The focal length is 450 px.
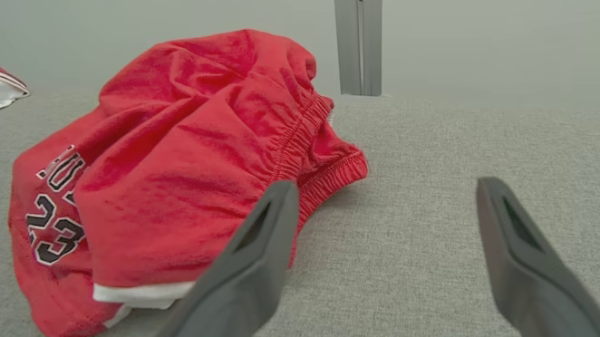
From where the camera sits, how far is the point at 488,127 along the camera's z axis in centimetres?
38.1

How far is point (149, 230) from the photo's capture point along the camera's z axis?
0.731 ft

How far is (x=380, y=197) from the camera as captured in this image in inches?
11.89

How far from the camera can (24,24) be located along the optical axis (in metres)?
0.909

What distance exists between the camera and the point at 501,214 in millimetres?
89

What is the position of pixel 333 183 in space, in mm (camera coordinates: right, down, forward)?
(22, 10, 284)

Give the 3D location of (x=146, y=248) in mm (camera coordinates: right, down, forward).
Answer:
(-69, 37, 220)

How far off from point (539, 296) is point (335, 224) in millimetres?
215

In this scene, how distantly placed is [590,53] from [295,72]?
0.583 m

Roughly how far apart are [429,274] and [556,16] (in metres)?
0.571

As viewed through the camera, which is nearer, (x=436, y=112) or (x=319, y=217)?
(x=319, y=217)

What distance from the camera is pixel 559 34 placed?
2.077 ft

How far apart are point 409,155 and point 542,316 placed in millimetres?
283

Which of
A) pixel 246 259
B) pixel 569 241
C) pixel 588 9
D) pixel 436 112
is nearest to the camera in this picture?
pixel 246 259

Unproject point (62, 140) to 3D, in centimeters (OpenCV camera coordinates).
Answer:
(-13.8, -1.7, 28.7)

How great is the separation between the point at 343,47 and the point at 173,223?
0.592 metres

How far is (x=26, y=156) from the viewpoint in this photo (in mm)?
288

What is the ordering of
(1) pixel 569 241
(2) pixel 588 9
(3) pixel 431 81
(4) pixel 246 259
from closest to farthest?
1. (4) pixel 246 259
2. (1) pixel 569 241
3. (2) pixel 588 9
4. (3) pixel 431 81

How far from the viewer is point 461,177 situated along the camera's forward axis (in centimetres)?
31.4

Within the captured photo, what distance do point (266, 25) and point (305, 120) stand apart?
1.776ft

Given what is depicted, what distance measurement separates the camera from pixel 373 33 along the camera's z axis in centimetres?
72.7

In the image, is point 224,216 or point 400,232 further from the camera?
point 400,232

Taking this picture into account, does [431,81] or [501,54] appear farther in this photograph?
[431,81]
